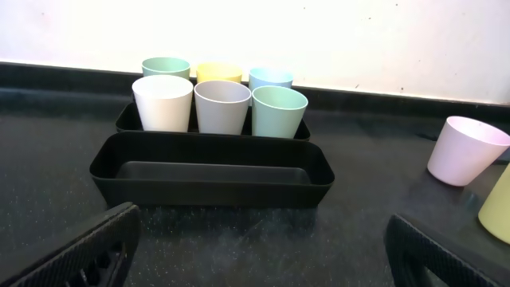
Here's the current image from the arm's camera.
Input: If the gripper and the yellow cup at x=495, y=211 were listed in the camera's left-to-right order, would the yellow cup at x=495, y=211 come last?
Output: yes
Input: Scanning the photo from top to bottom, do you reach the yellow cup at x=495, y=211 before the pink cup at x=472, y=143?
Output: no
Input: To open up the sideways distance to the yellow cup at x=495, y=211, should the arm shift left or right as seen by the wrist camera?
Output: left
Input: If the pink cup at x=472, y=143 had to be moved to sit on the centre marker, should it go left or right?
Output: left
